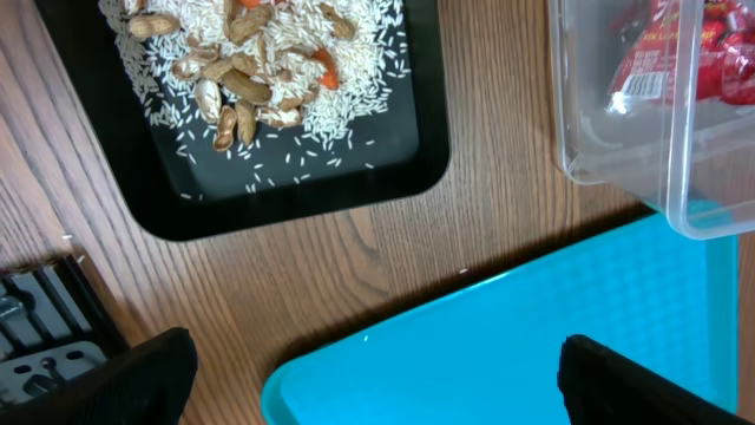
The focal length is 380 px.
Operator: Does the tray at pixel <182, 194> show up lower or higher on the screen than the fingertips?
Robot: higher
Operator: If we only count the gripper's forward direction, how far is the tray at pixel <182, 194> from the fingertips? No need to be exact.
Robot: approximately 0.16 m
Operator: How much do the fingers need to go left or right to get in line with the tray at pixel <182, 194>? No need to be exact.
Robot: left 0.13 m
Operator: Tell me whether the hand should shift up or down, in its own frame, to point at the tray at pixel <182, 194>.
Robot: down
